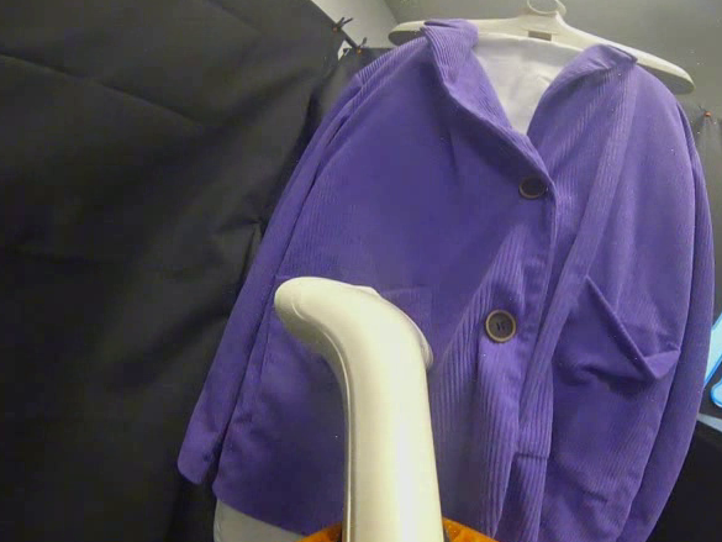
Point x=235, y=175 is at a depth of 86.9 cm.
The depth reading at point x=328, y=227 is 32.7 cm.
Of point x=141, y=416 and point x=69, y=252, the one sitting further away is point x=141, y=416.
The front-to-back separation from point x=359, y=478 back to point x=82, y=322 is 52.1 cm.
